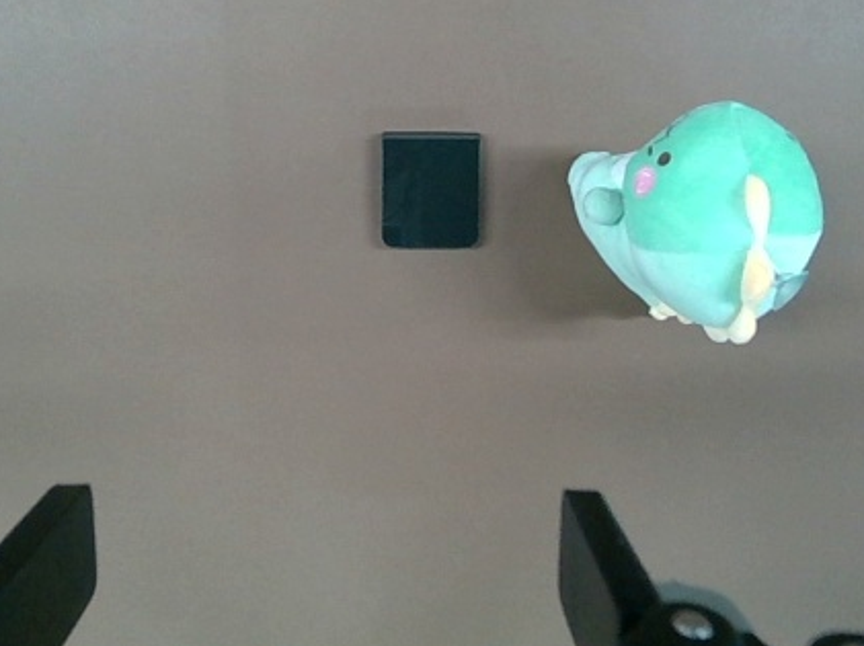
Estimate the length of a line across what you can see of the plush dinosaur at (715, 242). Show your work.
Actual size: about 12.2 cm
Opposite edges: (669, 128), (753, 335)
Size in the image = sqrt((753 - 669)^2 + (335 - 128)^2) = 223 px
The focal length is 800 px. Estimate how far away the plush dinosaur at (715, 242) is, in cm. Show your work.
Depth = focal length * actual size / size in the image = 800 * 12.2 / 223 = 43.8 cm
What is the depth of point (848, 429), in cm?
61.5
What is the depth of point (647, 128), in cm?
58.3
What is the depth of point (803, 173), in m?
0.418
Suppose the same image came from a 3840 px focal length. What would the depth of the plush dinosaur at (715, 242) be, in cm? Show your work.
Depth = focal length * actual size / size in the image = 3840 * 12.2 / 223 = 210.1 cm
